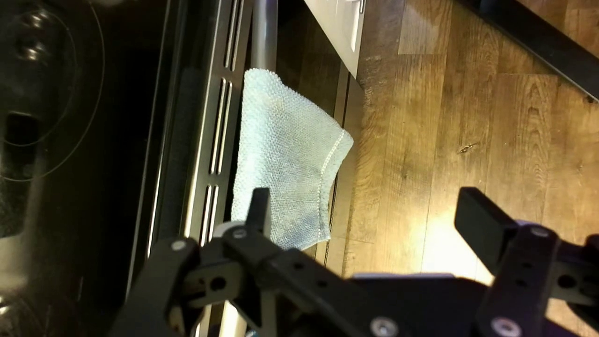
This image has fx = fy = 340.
> Estimate how far from the lens the point at 444,146 is. A rough figure will do.
roughly 42 inches
> Which is closer to where the photo was taken from, the point at 177,168 or the point at 348,54?
the point at 177,168
> How far away from the viewer does the point at 523,34 sit? A rough figure will do.
roughly 39 inches
